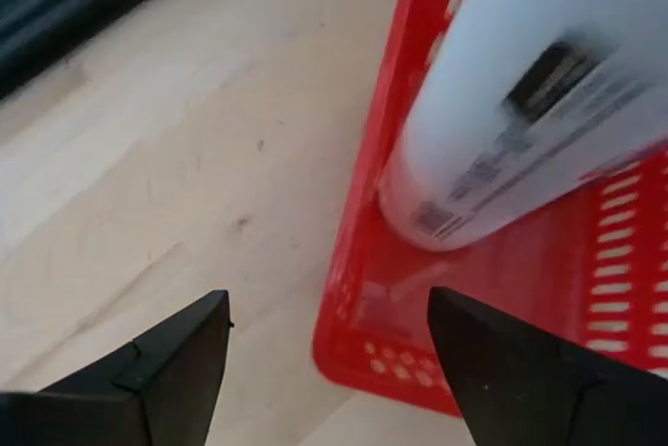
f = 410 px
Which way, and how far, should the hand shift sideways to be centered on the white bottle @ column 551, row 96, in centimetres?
Right by 3.7 cm.

